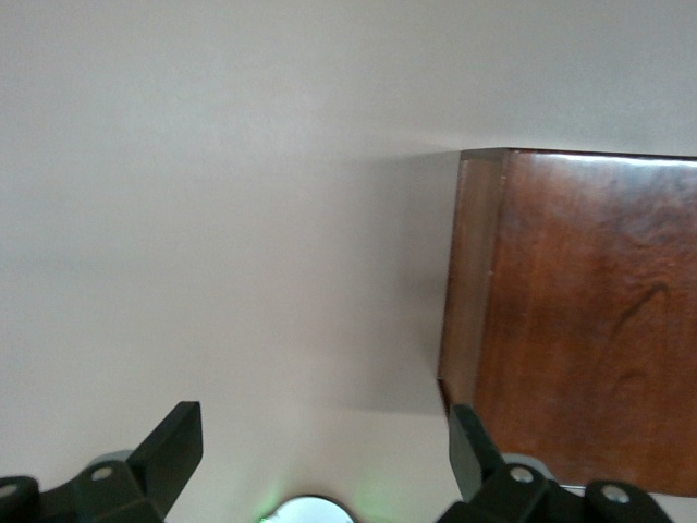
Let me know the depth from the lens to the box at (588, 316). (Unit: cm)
About 39.9 cm.

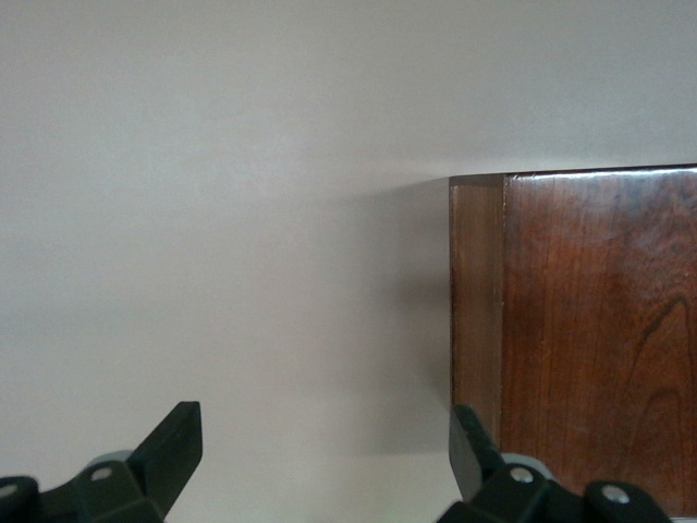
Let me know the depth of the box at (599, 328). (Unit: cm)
About 37.8 cm.

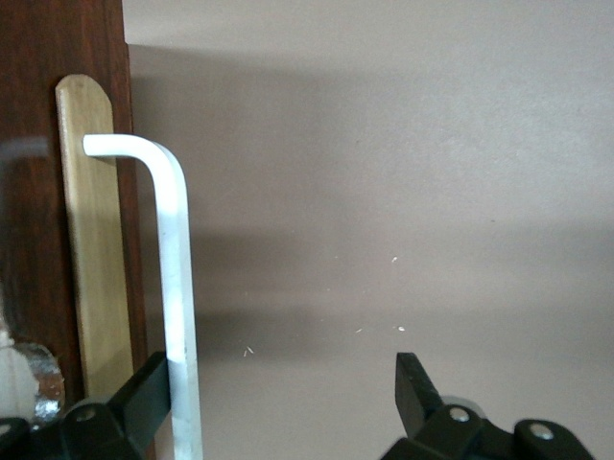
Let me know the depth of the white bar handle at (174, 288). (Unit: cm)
About 13.4 cm.

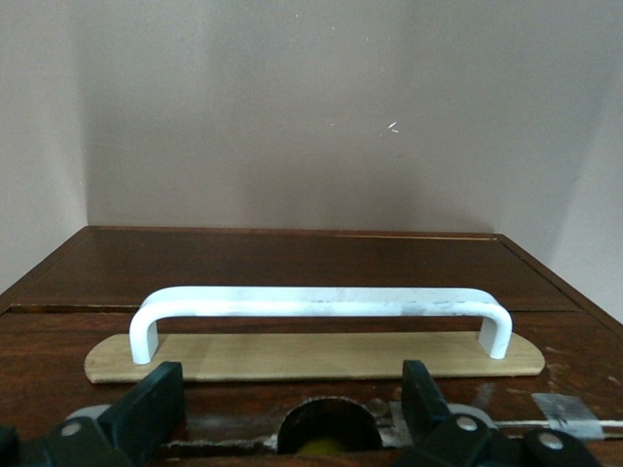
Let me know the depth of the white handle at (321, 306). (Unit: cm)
About 15.7 cm.

